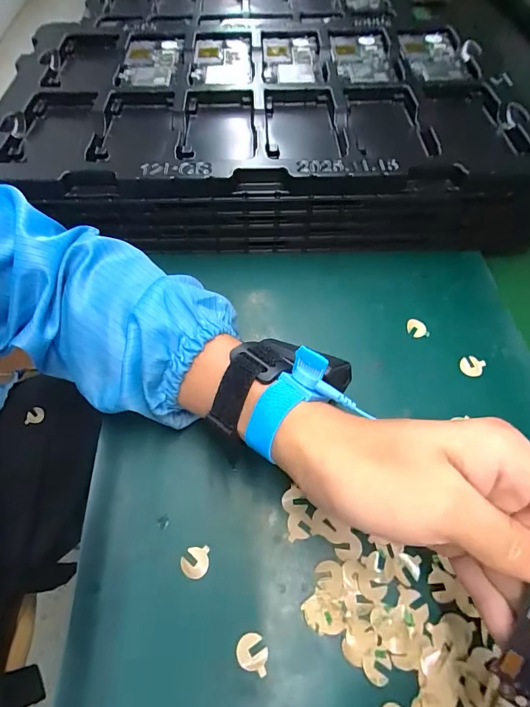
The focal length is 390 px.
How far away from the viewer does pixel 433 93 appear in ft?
1.40

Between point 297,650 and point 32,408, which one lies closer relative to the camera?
point 297,650

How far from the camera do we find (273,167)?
0.34 m

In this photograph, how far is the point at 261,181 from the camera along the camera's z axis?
0.34 m

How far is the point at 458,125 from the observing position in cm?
41.8

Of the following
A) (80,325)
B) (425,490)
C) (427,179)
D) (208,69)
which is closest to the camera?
(425,490)

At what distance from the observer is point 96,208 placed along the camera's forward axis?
13.47 inches

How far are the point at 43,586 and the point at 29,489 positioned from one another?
0.12 m

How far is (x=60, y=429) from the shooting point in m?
0.43

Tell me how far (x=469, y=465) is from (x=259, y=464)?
148mm

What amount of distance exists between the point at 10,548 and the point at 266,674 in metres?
0.29

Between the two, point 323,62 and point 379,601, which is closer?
point 379,601

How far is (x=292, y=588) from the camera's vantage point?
0.822 feet

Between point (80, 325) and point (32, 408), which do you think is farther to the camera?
point (32, 408)

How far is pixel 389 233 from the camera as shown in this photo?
38.5 centimetres

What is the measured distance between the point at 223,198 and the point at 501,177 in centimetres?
24.2

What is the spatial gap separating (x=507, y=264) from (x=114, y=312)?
456 mm

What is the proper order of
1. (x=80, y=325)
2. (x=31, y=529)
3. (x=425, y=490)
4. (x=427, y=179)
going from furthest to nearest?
(x=31, y=529)
(x=427, y=179)
(x=80, y=325)
(x=425, y=490)

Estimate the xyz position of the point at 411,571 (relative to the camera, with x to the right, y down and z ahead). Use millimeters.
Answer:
(92, 137, 258)

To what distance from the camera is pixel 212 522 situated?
268 mm

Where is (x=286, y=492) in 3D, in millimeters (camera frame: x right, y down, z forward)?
(14, 96, 276)

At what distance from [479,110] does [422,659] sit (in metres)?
0.49

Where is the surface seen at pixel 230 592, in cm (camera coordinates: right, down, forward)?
(-2.3, 14.9, 25.0)
